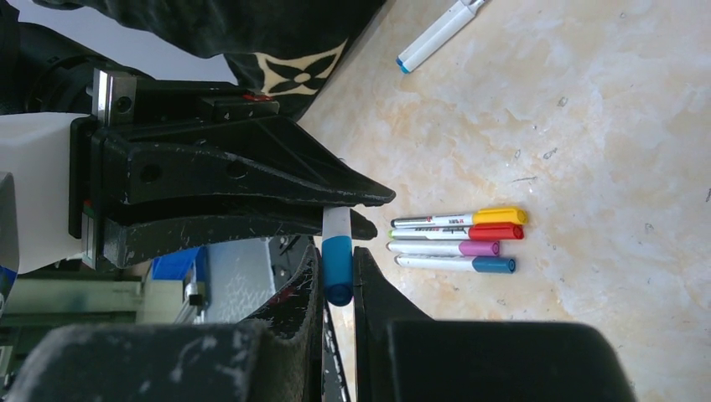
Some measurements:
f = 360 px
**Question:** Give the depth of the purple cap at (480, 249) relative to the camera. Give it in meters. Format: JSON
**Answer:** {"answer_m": 0.286}

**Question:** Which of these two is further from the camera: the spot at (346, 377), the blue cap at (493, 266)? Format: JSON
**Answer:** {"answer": "spot at (346, 377)"}

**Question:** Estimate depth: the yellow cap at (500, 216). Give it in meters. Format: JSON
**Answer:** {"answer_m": 0.274}

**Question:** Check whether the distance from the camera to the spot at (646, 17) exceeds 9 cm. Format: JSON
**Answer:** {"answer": true}

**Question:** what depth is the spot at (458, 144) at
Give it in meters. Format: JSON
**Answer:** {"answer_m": 0.331}

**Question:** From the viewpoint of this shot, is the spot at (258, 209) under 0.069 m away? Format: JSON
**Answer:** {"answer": false}

